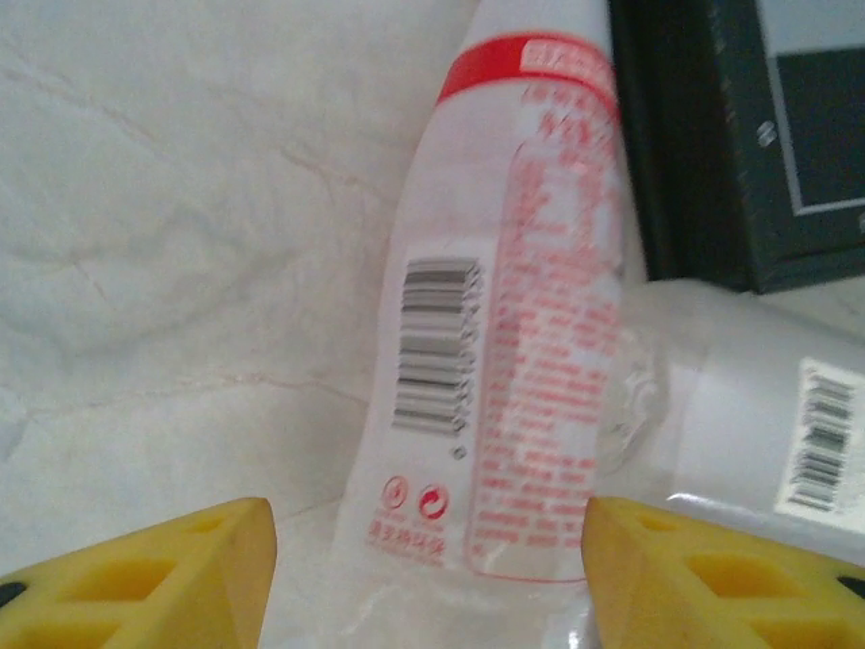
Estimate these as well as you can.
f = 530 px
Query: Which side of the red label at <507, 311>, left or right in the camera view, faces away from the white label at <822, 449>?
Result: left
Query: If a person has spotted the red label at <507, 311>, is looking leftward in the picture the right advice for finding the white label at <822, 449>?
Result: no
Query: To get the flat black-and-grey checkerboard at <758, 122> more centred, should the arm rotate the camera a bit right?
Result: yes
